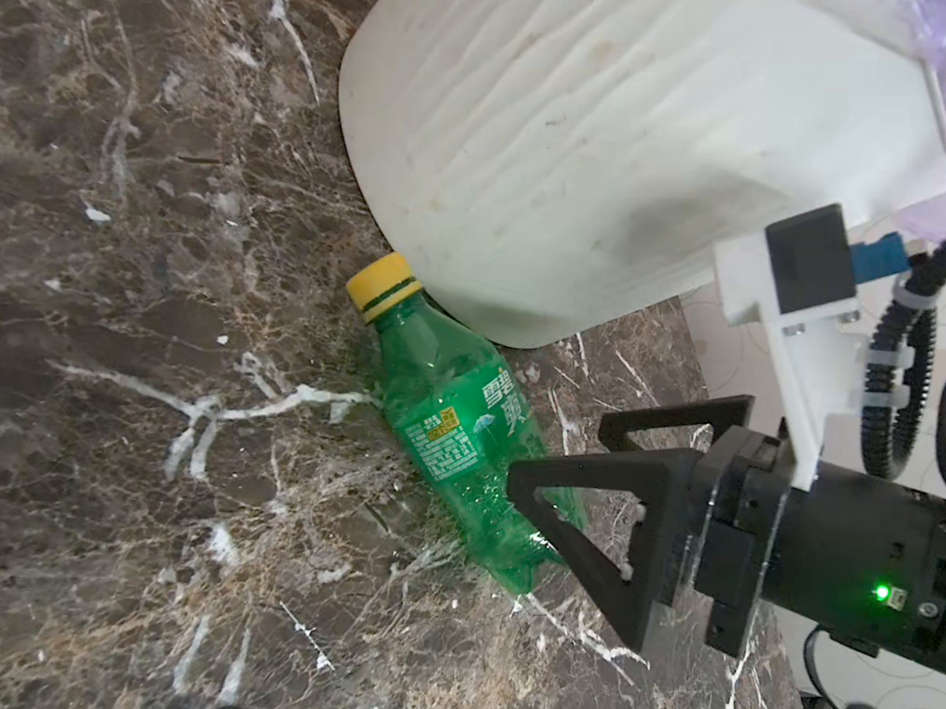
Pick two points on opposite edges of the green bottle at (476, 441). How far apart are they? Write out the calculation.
Real span ≈ 15.1 cm
Edges: (370, 265), (549, 561)
Span in pixels = √((549 - 370)² + (561 - 265)²) = 346 px
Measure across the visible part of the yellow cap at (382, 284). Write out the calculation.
Real span ≈ 2.8 cm
Edges: (353, 302), (409, 268)
Span in pixels = √((409 - 353)² + (302 - 268)²) = 66 px
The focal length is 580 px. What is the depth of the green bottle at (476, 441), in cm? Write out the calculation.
Depth = focal length × real span / span in pixels = 580 × 15.1 / 346 = 25.3 cm
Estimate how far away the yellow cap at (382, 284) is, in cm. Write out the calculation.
Depth = focal length × real span / span in pixels = 580 × 2.8 / 66 = 24.6 cm
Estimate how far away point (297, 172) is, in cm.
28.5
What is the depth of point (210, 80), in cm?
26.2
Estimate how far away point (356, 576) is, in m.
0.25
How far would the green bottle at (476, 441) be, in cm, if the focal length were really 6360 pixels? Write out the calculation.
Depth = focal length × real span / span in pixels = 6360 × 15.1 / 346 = 277.6 cm
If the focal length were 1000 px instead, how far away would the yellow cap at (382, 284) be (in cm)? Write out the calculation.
Depth = focal length × real span / span in pixels = 1000 × 2.8 / 66 = 42.4 cm
